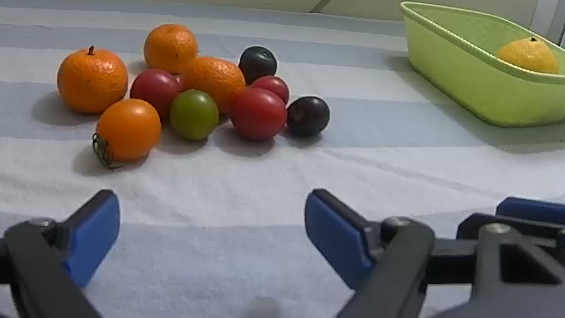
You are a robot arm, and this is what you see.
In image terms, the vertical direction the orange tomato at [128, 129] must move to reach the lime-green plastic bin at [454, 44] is up.
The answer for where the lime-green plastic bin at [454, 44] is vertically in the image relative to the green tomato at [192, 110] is up.
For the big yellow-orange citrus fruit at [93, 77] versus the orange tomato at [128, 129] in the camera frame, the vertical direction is up.
